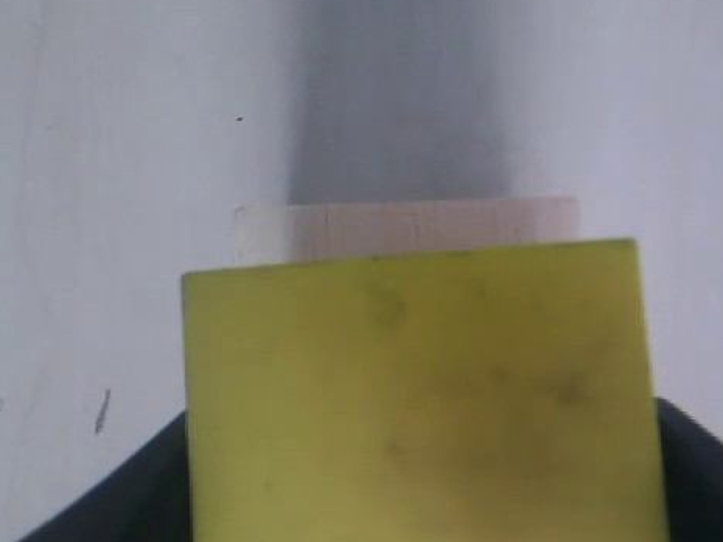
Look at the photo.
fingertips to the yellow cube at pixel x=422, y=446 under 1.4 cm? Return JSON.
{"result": false}

